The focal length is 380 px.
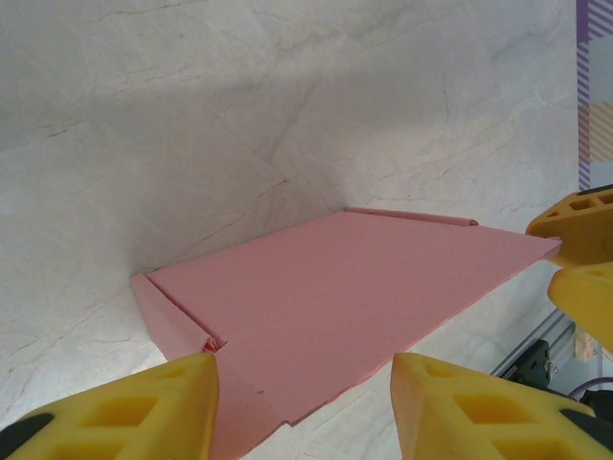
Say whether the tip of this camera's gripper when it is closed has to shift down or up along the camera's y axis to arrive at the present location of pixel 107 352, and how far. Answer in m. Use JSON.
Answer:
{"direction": "down", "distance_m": 0.027}

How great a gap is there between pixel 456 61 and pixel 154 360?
1.121ft

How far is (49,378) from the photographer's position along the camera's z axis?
7.03 inches

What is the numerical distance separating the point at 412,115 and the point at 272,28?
139 mm

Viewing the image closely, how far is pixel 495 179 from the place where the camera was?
1.296ft

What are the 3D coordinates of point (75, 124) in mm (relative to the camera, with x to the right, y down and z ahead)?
(-106, -50, 175)

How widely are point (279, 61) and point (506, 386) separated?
21.9cm

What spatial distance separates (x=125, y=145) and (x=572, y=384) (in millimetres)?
704

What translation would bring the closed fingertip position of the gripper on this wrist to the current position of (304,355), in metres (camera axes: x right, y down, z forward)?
(0.000, 0.001, 0.018)

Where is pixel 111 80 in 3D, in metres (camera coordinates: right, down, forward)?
(-0.093, -0.074, 0.182)

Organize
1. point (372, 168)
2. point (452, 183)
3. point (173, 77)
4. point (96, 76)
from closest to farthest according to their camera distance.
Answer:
point (96, 76) < point (173, 77) < point (372, 168) < point (452, 183)

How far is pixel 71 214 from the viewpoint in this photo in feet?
0.58

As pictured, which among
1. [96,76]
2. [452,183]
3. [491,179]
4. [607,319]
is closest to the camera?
[607,319]

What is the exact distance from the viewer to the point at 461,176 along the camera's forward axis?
0.36 meters

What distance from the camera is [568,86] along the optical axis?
0.48 meters

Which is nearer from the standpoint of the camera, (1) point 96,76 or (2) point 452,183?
(1) point 96,76

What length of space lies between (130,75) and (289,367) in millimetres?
164

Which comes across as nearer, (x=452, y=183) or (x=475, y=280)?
(x=475, y=280)

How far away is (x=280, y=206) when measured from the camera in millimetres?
245

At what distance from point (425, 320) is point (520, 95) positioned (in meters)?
0.39

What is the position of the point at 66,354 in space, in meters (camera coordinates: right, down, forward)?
(-0.115, 0.060, 0.182)

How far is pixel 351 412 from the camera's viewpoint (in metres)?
0.30

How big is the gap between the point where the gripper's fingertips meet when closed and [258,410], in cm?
1.5

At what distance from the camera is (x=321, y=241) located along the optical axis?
0.21 meters

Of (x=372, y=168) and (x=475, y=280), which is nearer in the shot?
(x=475, y=280)

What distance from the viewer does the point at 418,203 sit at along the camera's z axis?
32.5cm

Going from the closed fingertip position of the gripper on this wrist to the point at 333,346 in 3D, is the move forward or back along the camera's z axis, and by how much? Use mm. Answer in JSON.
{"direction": "forward", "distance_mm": 20}
